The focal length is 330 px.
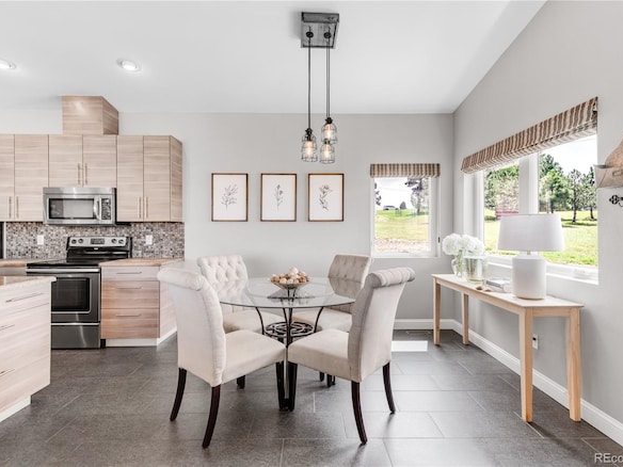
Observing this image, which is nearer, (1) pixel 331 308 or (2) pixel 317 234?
(1) pixel 331 308

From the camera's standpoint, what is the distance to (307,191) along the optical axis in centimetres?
411

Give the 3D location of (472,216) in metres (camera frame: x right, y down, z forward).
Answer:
(1.85, -0.19, 3.78)

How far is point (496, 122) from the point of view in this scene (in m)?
3.12

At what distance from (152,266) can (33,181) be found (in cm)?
168

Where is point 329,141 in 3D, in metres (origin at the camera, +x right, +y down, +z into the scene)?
(0.13, -0.68, 2.46)

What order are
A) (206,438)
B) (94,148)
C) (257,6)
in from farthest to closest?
(94,148)
(257,6)
(206,438)

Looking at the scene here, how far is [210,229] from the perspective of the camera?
415 centimetres

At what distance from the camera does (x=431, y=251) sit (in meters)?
4.17

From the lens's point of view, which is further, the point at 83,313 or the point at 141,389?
the point at 83,313

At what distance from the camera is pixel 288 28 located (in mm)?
2709

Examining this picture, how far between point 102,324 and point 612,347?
425 cm

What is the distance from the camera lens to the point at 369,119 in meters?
4.11

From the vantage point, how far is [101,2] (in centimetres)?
249

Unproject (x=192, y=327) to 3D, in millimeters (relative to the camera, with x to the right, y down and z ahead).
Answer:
(-691, 551, 1972)

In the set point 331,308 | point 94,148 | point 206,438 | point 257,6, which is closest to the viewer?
point 206,438

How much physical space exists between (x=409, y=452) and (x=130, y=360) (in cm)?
264

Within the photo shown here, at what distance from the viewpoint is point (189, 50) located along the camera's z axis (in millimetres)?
3033

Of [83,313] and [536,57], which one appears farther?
[83,313]

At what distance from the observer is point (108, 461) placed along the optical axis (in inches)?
71.2

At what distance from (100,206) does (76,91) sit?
4.17 feet

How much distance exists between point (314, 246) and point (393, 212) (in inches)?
43.4

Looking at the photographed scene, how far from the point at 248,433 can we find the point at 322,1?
2.94 m
